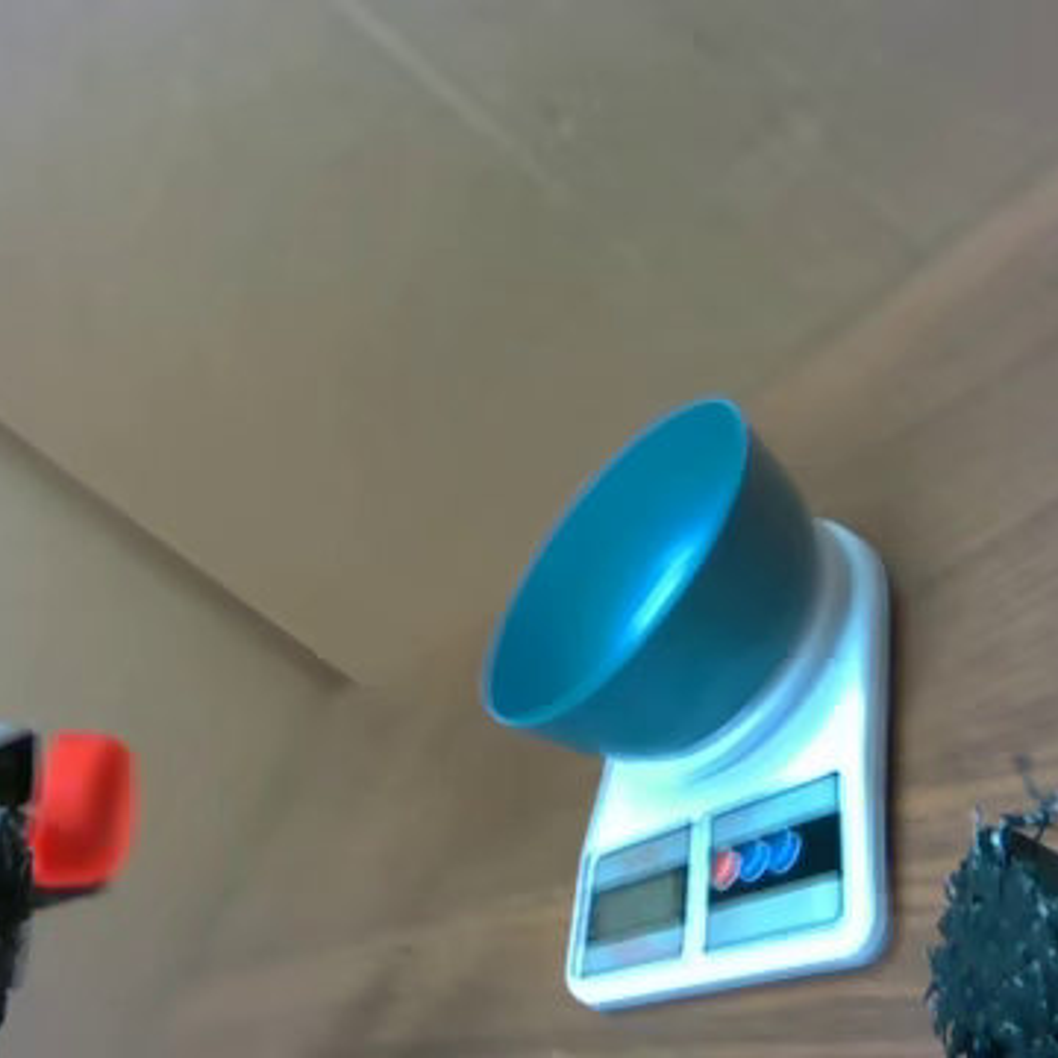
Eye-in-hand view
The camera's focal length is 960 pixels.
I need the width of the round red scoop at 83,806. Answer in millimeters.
39 mm
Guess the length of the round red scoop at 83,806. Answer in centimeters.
6.1 cm
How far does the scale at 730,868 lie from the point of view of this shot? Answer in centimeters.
35.3 cm
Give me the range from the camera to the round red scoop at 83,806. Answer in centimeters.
38.5 cm
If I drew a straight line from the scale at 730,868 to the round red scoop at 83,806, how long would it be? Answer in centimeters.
25.6 cm
